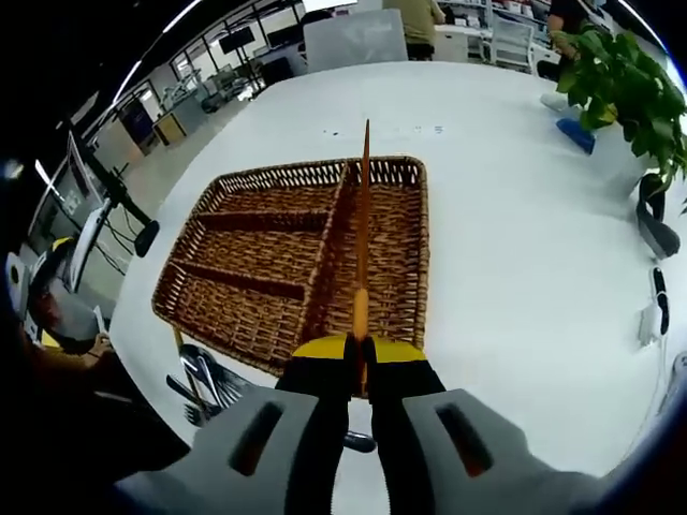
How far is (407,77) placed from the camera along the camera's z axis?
544 mm

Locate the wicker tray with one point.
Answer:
[413, 258]

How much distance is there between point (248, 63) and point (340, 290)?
5157mm

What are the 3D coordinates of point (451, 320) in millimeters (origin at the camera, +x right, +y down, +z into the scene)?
(92, 77, 194)

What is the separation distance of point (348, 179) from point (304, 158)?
0.158 meters

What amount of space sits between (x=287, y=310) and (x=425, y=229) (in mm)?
164

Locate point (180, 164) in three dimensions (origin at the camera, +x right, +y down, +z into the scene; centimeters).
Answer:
(-277.8, -119.0, 268.2)

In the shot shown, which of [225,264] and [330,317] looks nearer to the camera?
[330,317]

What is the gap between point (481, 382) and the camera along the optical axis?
0.153m

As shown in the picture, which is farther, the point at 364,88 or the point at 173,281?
the point at 364,88

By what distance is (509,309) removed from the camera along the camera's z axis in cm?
18.2

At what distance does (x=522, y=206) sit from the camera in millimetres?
240

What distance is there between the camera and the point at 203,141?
2.910 metres

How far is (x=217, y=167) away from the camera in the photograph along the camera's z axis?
46.6cm

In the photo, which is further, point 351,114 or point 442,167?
point 351,114

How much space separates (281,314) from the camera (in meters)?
0.227

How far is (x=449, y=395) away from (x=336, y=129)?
0.462 meters

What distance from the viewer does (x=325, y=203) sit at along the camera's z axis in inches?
11.83
